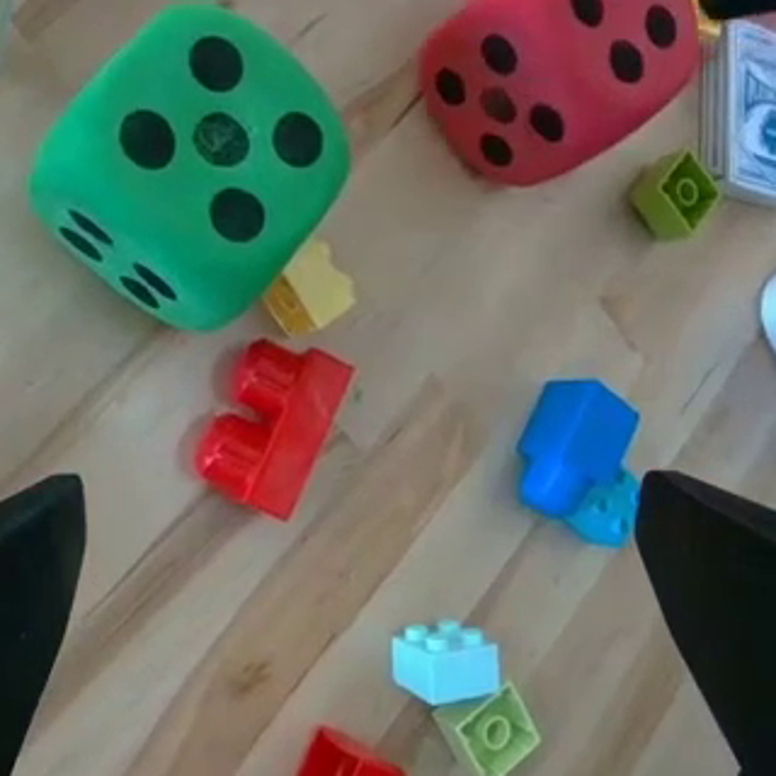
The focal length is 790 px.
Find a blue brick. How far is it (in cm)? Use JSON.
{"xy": [444, 658], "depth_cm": 30.8}
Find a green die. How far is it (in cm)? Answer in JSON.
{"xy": [190, 168], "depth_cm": 22.9}
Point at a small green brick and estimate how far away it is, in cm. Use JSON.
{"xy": [488, 726], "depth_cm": 33.2}
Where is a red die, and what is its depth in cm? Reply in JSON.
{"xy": [558, 64], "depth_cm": 29.2}
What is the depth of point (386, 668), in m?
0.331
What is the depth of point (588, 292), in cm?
38.5
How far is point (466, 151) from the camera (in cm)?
35.6
